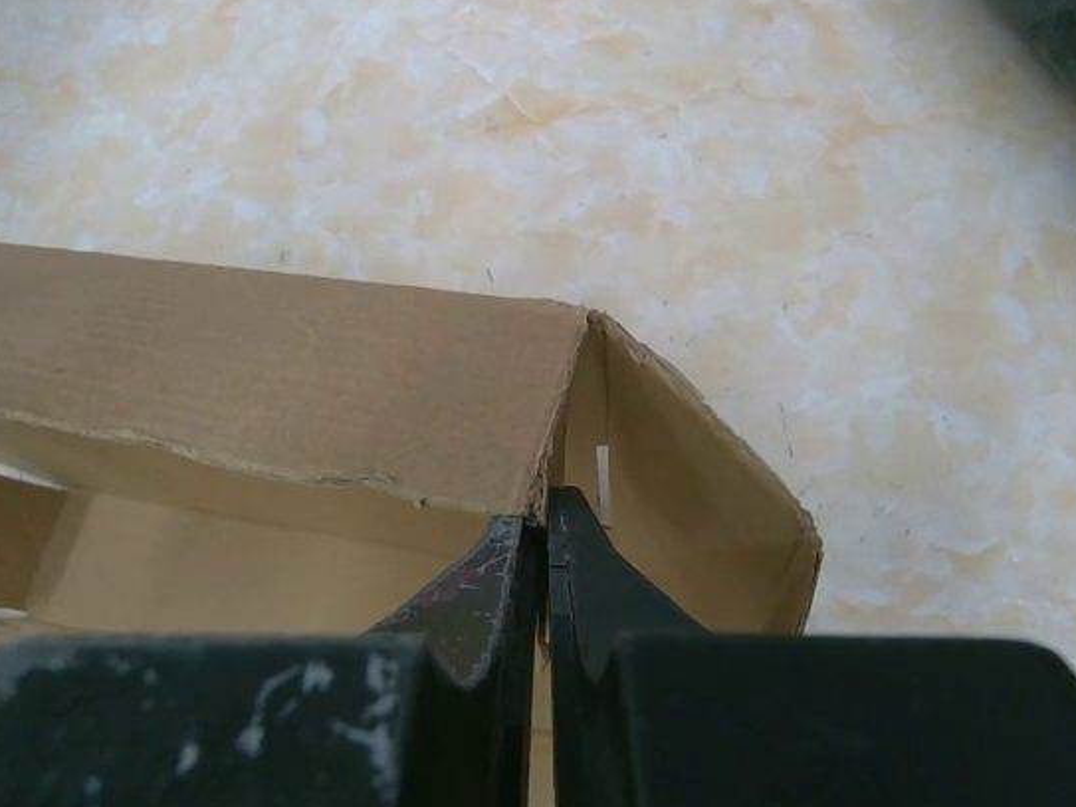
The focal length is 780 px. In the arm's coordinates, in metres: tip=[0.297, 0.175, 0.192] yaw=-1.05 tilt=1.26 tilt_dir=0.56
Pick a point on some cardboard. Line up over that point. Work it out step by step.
Cardboard: at (274, 451)
Spot straight below the gripper: (539, 514)
Gap right in the picture ≈ -0.045 m
Gap up in the picture ≈ 0.008 m
Picture right, in the arm's axes = (cos(yaw), sin(yaw)) = (cos(-1.05), sin(-1.05)) = (0.498, -0.867)
Picture up, in the arm's axes = (-sin(yaw), cos(yaw)) = (0.867, 0.498)
Move = gap right * picture right + gap up * picture up = -0.045 * (0.498, -0.867) + 0.008 * (0.867, 0.498) = (-0.015, 0.043) m
New position = tip + move = (0.297, 0.175) + (-0.015, 0.043) = (0.282, 0.218) m
Distance to move = sqrt((-0.015)^2 + 0.043^2) = 0.046 m
Lined up before moving (within 0.02 m)? 0.046 >= 0.02, so no
